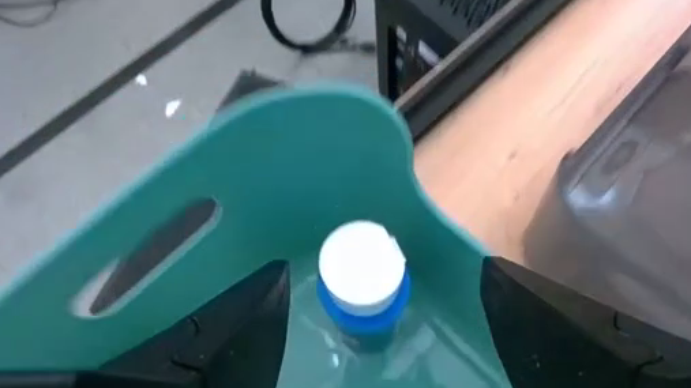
sensor-to-point (350, 331) distance:
16.2 centimetres
point (265, 61) or point (67, 379) in front:
Point (67, 379)
point (491, 289) depth from viewpoint:
10.1 centimetres
camera depth of point (232, 238):
18.7 centimetres
point (303, 26) distance from lens:
153.6 centimetres
point (181, 300) camera depth:
19.1 centimetres
range point (265, 61) to point (491, 289):
150.8 centimetres
